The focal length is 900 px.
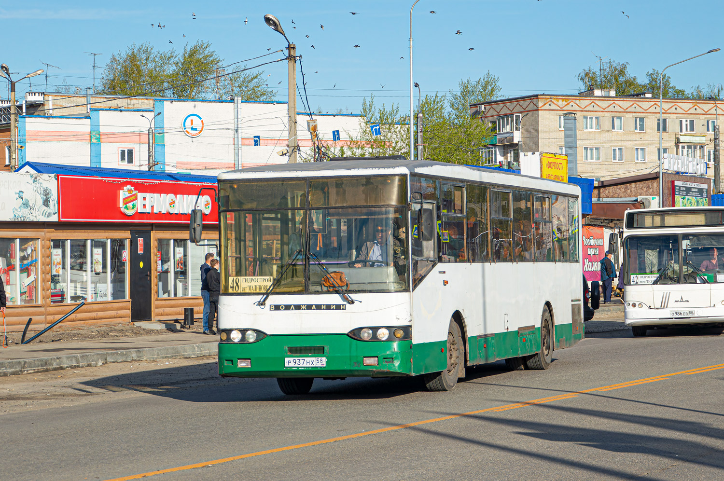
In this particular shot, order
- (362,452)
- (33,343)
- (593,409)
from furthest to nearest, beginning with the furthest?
(33,343) → (593,409) → (362,452)

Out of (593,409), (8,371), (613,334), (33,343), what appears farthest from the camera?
(613,334)

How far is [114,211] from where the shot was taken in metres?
23.9

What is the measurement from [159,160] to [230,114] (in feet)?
21.1

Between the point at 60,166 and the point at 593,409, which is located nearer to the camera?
the point at 593,409

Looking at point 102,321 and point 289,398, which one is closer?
point 289,398

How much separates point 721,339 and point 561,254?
6.39m

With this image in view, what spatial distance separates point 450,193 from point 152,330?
13701 mm

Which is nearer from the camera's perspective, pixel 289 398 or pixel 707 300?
pixel 289 398

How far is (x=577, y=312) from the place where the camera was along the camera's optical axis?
16719 millimetres

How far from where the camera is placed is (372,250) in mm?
10477

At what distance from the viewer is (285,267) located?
35.0 feet

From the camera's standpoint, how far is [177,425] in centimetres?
936

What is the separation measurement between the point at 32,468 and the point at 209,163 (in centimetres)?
6201

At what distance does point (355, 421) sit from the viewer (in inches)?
369

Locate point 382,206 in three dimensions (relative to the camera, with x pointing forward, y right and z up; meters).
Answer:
(10.51, 0.24, 0.40)

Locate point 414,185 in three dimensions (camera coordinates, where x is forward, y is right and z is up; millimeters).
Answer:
(10742, 631, 662)

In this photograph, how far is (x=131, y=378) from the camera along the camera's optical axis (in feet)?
49.3

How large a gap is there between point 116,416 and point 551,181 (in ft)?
28.0

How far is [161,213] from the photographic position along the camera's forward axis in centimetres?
2516

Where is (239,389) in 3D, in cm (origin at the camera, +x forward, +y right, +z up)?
(1317, -179, -218)

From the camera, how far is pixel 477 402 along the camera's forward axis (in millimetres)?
10727

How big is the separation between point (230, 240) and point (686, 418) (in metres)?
5.57
